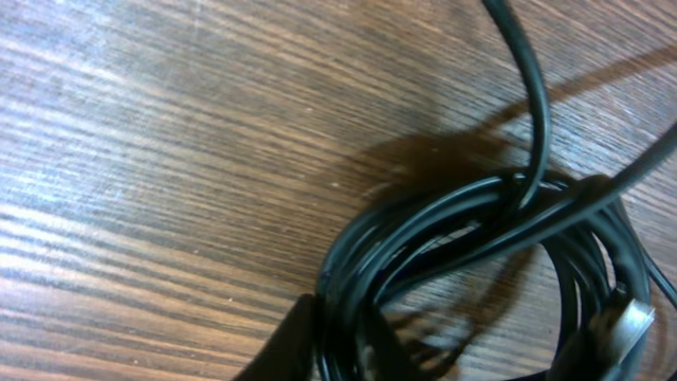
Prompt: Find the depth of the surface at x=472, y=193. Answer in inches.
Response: 3.6

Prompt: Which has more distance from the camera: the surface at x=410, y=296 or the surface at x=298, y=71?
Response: surface at x=410, y=296

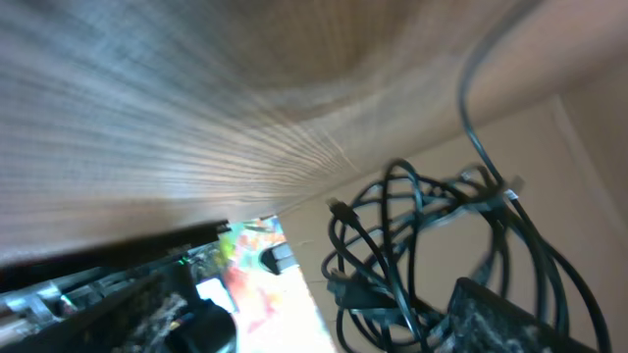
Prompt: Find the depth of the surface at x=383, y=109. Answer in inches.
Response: 8.3

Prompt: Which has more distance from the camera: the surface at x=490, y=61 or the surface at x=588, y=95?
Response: surface at x=588, y=95

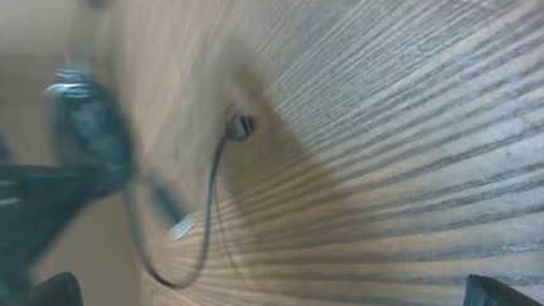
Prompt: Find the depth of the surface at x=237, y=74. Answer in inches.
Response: 10.2

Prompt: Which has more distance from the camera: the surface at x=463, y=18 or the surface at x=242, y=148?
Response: surface at x=242, y=148

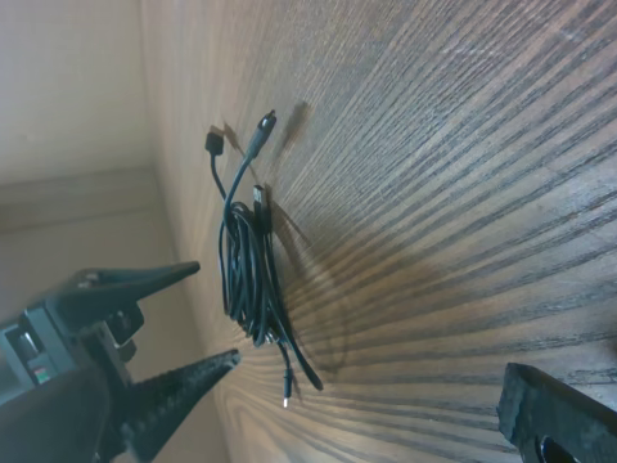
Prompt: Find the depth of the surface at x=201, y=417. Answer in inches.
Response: 36.3

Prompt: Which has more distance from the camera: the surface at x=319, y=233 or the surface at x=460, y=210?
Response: surface at x=319, y=233

